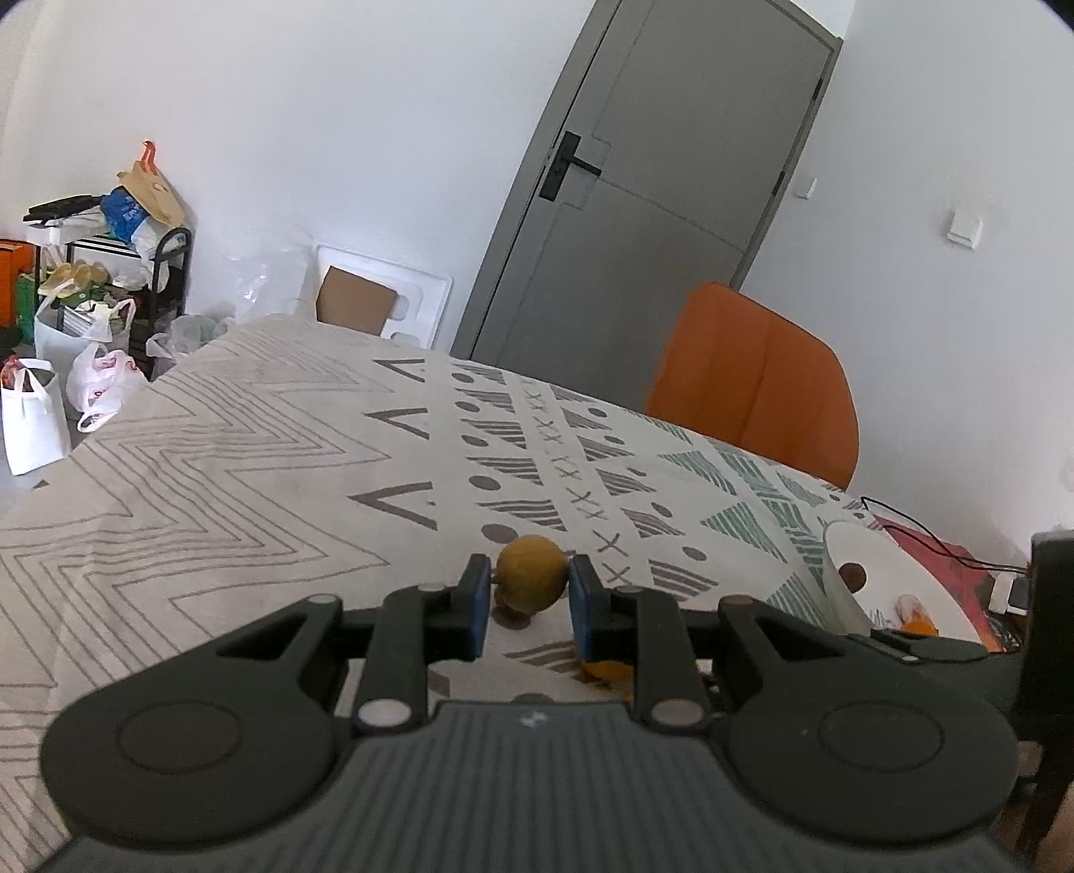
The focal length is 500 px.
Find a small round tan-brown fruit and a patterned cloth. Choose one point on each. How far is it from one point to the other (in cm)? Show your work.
Small round tan-brown fruit: pixel (531, 565), depth ≈ 15.0 cm
Patterned cloth: pixel (300, 458), depth ≈ 24.0 cm
Gap in the image plane ≈ 12.4 cm
Depth gap = 24.0 - 15.0 = 9.0 cm
Straight-line distance = √(gap in the image plane² + depth gap²) = √(12.4² + 9.0²) = 15.3 cm
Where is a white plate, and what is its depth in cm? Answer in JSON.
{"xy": [893, 574], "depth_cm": 35.5}
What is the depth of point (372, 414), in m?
0.30
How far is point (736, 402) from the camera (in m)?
0.78
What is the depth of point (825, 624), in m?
0.28
